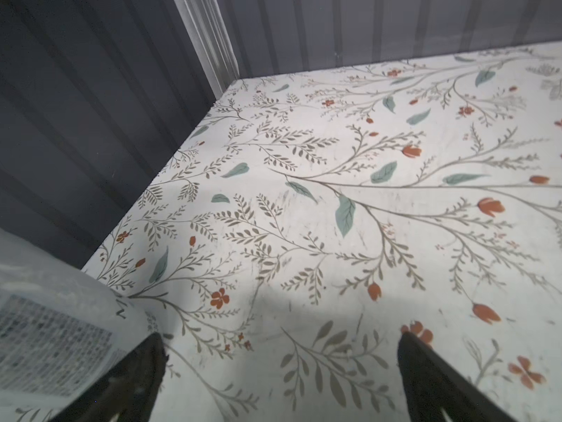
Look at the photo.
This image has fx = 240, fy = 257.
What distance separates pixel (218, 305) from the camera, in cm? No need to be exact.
around 17 centimetres
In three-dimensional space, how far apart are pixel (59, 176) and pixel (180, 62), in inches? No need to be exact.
around 9 inches
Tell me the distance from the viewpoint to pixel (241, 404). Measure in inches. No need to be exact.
around 5 inches
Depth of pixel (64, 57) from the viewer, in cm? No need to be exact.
around 24 centimetres
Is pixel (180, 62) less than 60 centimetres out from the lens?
yes
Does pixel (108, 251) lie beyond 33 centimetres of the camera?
no
